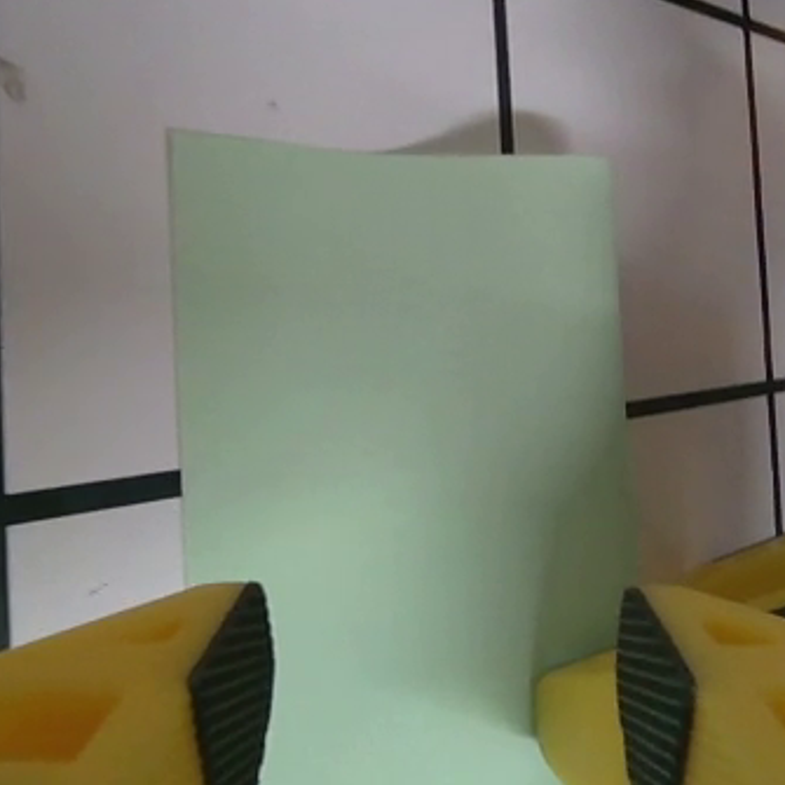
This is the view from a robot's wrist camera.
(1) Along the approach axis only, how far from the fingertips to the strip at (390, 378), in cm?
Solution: 6.9 centimeters.
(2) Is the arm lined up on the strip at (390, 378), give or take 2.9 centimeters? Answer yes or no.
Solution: Yes.
